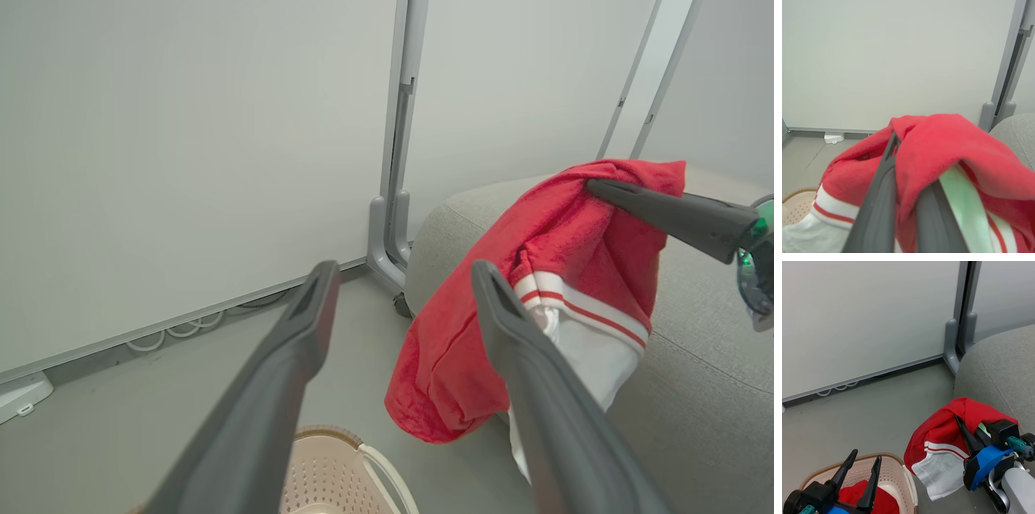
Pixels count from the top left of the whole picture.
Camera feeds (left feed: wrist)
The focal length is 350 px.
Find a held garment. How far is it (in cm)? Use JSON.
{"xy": [567, 244], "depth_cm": 19.2}
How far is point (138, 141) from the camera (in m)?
0.481
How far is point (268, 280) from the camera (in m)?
0.733
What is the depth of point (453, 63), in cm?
78.6
